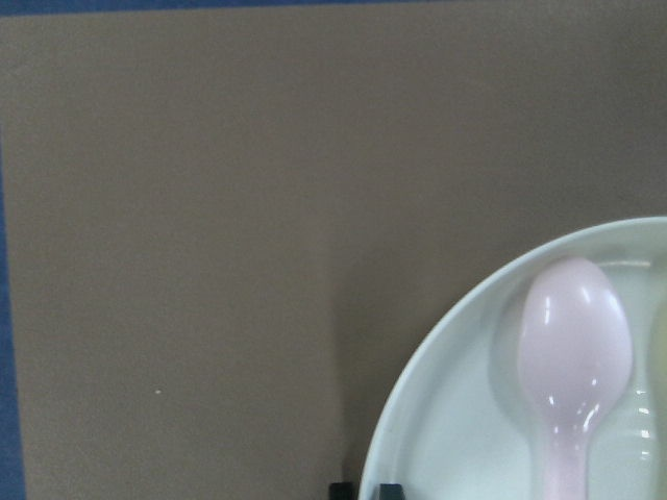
[INFO] the surface at (233, 209) camera range (m): 0.16
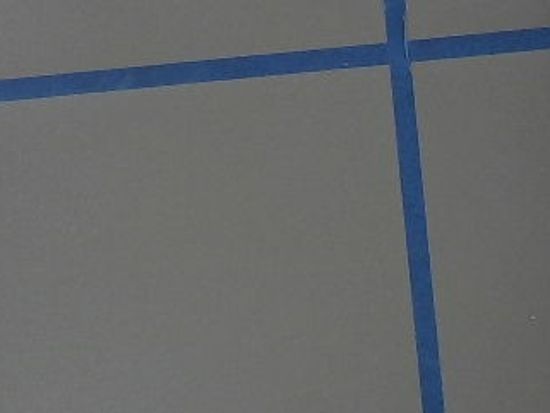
[INFO] the surface at (5, 5) camera range (m): 0.37
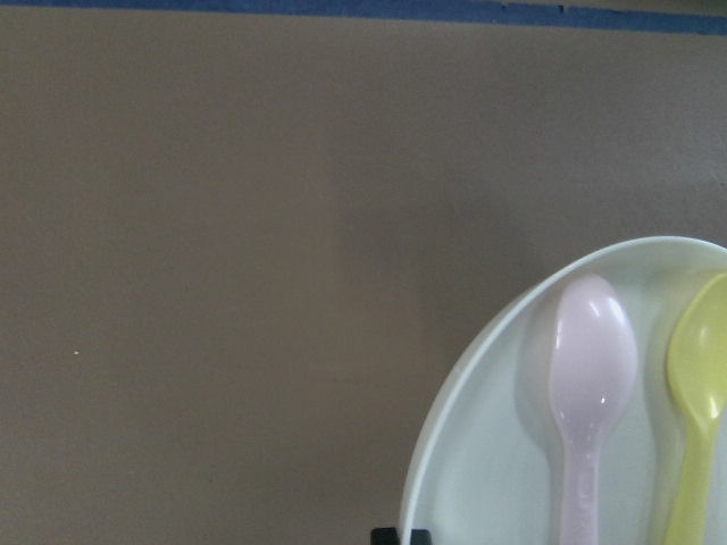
[INFO] the surface at (250, 374) camera range (m): 0.22
